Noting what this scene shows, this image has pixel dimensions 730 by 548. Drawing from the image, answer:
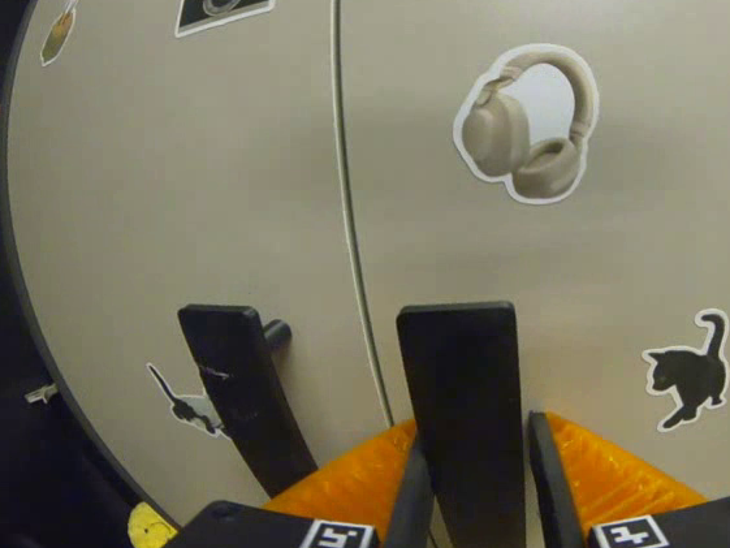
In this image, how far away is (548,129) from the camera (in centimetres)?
10.7

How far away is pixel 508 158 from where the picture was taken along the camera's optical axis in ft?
0.37

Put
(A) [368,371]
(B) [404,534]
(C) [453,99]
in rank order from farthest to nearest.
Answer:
(A) [368,371] → (C) [453,99] → (B) [404,534]

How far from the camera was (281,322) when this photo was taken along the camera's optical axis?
0.15 metres

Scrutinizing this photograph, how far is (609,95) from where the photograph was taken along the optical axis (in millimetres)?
97

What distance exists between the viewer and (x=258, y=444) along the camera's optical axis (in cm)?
13.6

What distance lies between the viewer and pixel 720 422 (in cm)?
11.8

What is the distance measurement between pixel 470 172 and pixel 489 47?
45mm

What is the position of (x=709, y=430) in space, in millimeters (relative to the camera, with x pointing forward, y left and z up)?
(121, -138, -84)

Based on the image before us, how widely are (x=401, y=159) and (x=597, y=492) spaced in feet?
0.39

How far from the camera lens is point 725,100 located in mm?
83

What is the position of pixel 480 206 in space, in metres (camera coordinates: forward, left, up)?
(0.121, -0.035, 0.023)

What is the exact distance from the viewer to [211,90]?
5.37 inches

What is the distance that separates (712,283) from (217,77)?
19.8 centimetres

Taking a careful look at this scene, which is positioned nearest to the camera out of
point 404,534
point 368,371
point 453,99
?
point 404,534

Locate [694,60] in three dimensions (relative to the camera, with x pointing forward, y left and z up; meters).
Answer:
(0.083, -0.099, 0.076)

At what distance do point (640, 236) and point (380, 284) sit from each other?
0.286 feet

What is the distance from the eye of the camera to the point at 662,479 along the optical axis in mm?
72

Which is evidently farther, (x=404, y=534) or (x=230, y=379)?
(x=230, y=379)

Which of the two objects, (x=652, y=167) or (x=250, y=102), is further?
(x=250, y=102)

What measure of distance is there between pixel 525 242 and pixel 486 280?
19 millimetres

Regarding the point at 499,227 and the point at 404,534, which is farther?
the point at 499,227

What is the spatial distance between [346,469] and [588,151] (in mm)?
130
